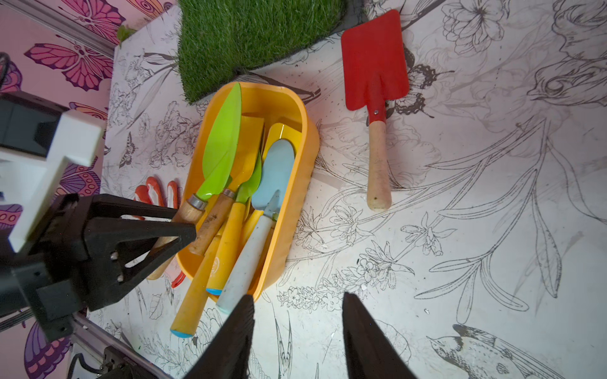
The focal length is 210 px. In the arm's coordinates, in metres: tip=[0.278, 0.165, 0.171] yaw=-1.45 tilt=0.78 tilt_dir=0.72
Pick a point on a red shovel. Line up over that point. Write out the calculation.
Red shovel: at (376, 79)
Spot straight below the gripper: (371, 256)
Offset right in the image ~ 0.018 m
Offset up in the image ~ 0.181 m
Image right, in the arm's axes = (cos(yaw), sin(yaw)) = (cos(-1.45), sin(-1.45)) = (0.121, -0.993)
Image up, in the arm's axes = (-sin(yaw), cos(yaw)) = (0.993, 0.121)
Move = offset right * image right + offset up * image up = 0.018 * (0.121, -0.993) + 0.181 * (0.993, 0.121) = (0.182, 0.004) m
New position = tip + move = (0.278, 0.165) + (0.182, 0.004) = (0.460, 0.169) m
Distance to move = sqrt(0.182**2 + 0.004**2) = 0.182 m
Lined up to begin with (within 0.02 m)? 0.182 >= 0.02, so no
